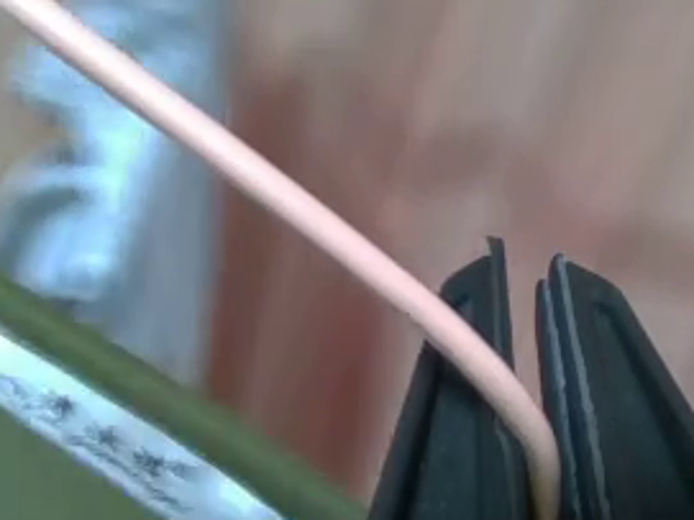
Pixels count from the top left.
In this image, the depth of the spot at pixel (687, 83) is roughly 27.9 inches.
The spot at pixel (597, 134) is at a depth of 29.9 inches.
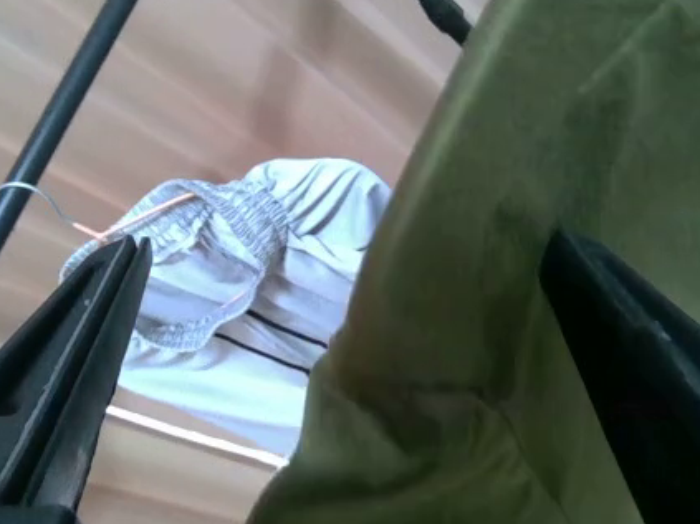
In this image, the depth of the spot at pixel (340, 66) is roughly 38.6 inches.
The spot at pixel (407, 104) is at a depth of 42.9 inches.
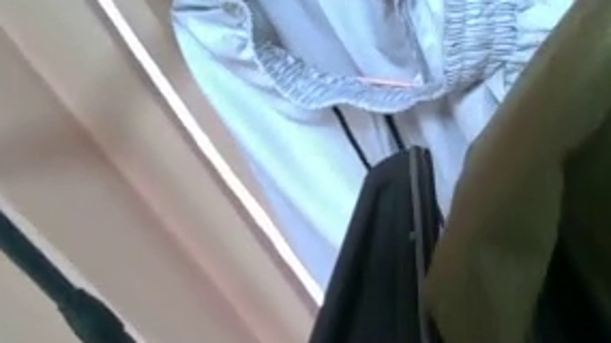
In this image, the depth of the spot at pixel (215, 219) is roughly 37.2 inches.
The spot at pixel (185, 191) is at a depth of 36.2 inches.
